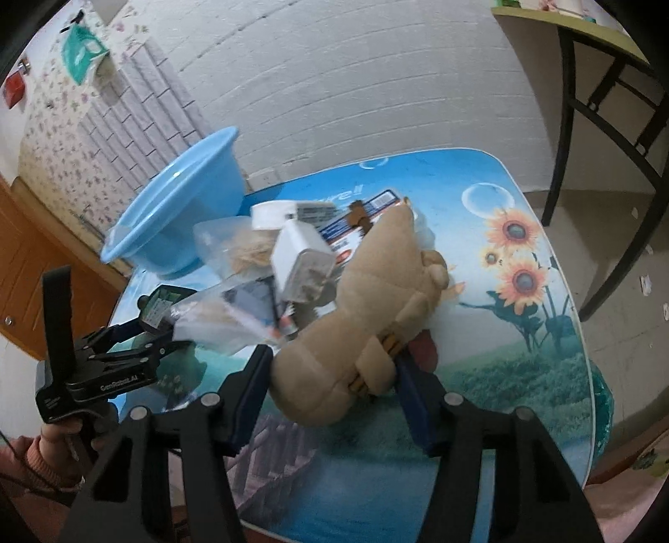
Is the white charger near x=301, y=255 set back farther from the camera than the spot at pixel x=306, y=405? (Y/N) Y
Is the spot at pixel x=145, y=349 set back farther from the camera than the tan plush toy near x=368, y=309? (Y/N) Y
Is the spot at pixel x=192, y=159 set back farther from the camera than the round table near x=524, y=334? (Y/N) Y
Is the spot at pixel x=253, y=229 set back farther from the camera than the spot at pixel x=514, y=363? (Y/N) Y
At what distance from the camera does the spot at pixel x=527, y=364 appear (cm)? Digits only. 10.5
I'd like the distance from the camera to the spot at pixel x=496, y=357. [cm] Digits only. 11.5
Using depth, how far is the spot at pixel x=496, y=357 from the tan plush toy near x=368, y=309 (cm)? Digits only. 8.1
